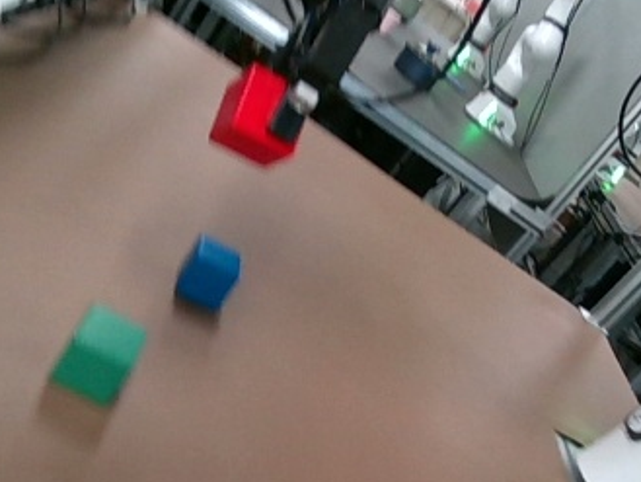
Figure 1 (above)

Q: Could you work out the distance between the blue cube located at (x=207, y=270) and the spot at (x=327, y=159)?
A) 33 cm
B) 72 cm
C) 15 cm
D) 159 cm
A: B) 72 cm
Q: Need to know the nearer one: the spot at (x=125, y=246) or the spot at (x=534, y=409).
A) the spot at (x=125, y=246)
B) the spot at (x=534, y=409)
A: A) the spot at (x=125, y=246)
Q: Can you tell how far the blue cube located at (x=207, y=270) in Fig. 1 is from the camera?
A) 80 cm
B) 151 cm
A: A) 80 cm
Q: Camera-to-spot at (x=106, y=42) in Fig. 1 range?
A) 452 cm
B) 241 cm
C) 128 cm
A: C) 128 cm
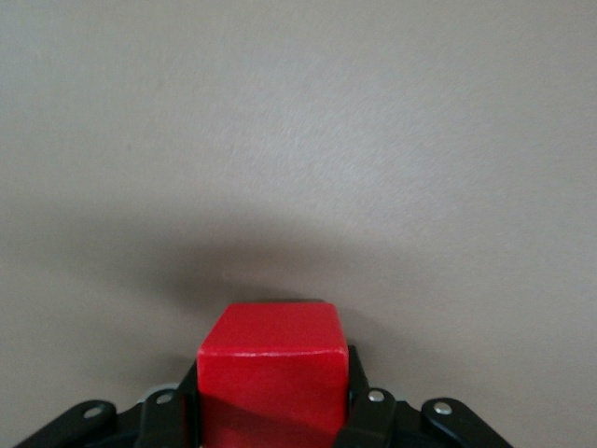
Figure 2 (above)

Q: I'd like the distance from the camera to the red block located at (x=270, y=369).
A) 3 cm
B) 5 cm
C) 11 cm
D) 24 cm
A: C) 11 cm
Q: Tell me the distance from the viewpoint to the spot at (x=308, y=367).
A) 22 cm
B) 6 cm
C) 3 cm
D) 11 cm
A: D) 11 cm
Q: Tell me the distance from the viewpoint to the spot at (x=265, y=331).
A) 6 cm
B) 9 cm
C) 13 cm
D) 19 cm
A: C) 13 cm
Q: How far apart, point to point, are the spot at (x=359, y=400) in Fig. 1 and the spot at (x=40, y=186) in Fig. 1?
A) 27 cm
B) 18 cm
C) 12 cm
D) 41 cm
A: D) 41 cm
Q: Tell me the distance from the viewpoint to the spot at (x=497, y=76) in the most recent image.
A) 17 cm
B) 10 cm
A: A) 17 cm
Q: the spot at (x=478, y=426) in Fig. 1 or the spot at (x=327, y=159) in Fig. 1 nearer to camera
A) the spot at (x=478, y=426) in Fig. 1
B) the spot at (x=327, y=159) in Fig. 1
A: A) the spot at (x=478, y=426) in Fig. 1
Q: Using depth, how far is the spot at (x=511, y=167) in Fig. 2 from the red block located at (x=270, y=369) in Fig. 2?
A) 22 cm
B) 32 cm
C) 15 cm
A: C) 15 cm
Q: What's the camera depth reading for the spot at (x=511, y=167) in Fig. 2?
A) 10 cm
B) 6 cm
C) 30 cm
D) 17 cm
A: D) 17 cm
